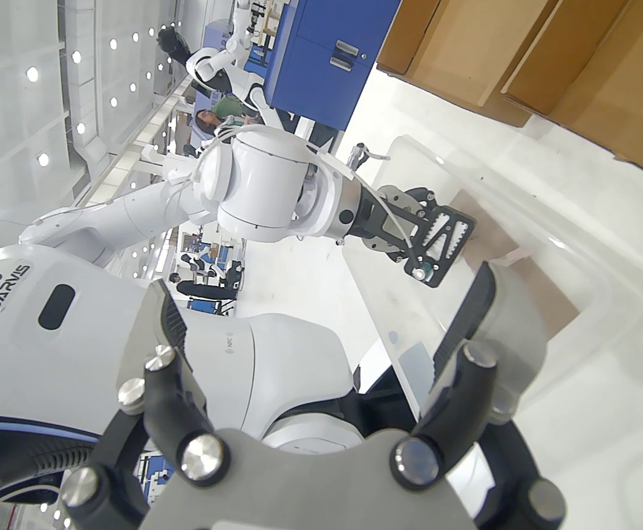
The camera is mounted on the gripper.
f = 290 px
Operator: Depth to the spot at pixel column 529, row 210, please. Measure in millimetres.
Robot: Looks like 308 mm.
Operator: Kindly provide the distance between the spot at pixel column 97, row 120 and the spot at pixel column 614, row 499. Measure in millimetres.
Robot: My estimate is 6150 mm.
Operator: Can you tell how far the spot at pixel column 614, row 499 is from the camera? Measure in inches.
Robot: The spot at pixel column 614, row 499 sits about 8.2 in away.
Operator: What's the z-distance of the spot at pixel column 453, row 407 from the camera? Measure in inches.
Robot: Somewhere near 2.7 in.
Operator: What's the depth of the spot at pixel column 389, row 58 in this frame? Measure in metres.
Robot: The depth is 0.499 m.
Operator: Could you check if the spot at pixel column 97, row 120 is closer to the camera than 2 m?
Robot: no
